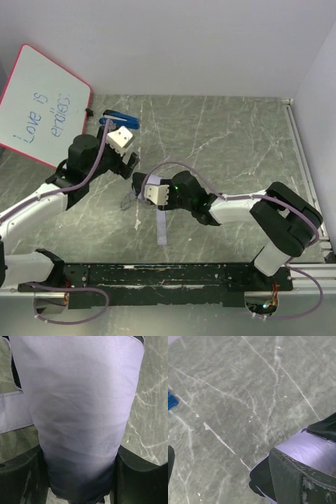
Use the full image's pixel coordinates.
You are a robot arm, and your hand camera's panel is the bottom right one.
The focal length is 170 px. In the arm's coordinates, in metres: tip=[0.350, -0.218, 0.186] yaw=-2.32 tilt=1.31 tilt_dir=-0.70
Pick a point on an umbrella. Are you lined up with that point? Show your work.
Umbrella: pixel (317, 450)
Spot straight below the gripper: (242, 479)
Offset right in the picture ≈ 0.113 m
Offset up in the picture ≈ 0.025 m
Picture right, in the arm's axes = (cos(yaw), sin(yaw)) = (cos(-2.32), sin(-2.32)) = (-0.681, -0.732)
Picture up, in the arm's axes = (-sin(yaw), cos(yaw)) = (0.732, -0.681)
Move = offset right × picture right + offset up × picture up = 0.113 × (-0.681, -0.732) + 0.025 × (0.732, -0.681) = (-0.059, -0.100) m
Target = tip + move = (0.350, -0.218) + (-0.059, -0.100) = (0.291, -0.318) m
Length of the move = √((-0.059)² + (-0.100)²) = 0.116 m
Lined up (within 0.02 m)? 0.116 ≥ 0.02, so no
